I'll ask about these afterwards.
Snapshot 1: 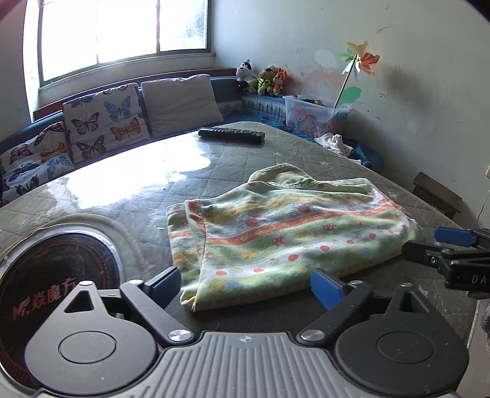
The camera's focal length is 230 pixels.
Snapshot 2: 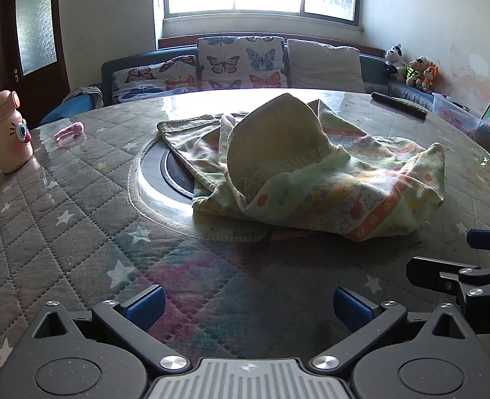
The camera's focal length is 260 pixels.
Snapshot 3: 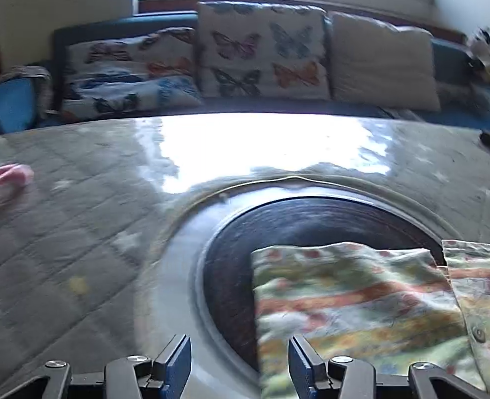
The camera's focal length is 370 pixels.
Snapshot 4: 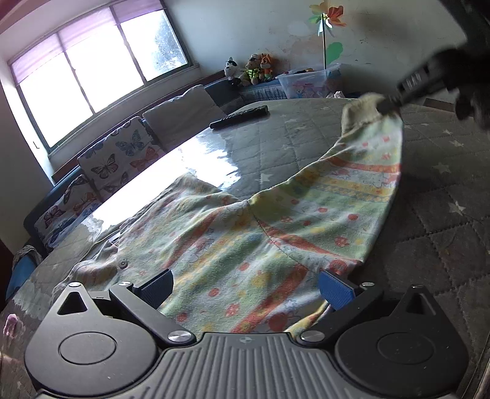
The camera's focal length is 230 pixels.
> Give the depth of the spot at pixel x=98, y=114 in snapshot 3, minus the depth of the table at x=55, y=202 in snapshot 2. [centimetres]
114.3
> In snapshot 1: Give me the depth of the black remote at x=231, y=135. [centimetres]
51.8
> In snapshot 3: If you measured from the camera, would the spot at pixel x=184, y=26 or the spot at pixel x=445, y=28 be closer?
spot at pixel x=184, y=26
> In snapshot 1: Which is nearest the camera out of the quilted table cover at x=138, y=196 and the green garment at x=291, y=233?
green garment
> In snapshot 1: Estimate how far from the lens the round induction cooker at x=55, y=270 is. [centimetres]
20.3
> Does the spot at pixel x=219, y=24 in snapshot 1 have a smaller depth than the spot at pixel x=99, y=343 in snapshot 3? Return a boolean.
false
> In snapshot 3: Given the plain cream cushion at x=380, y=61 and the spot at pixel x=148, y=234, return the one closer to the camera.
spot at pixel x=148, y=234
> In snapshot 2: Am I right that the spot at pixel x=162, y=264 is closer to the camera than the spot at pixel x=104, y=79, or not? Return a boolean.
true
